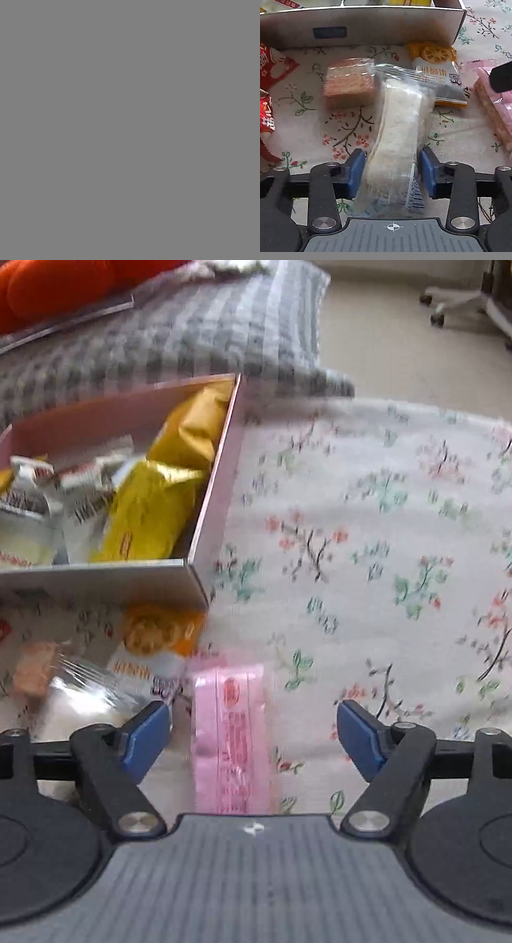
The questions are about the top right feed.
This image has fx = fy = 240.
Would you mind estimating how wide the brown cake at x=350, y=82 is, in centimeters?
3.9 cm
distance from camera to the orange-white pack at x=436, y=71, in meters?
0.198 m
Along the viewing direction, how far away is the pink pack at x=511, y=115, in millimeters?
159 mm
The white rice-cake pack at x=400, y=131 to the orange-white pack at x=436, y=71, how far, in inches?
3.1 in
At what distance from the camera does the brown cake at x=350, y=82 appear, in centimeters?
17.7 cm
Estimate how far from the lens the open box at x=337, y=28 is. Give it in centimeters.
20.3 cm
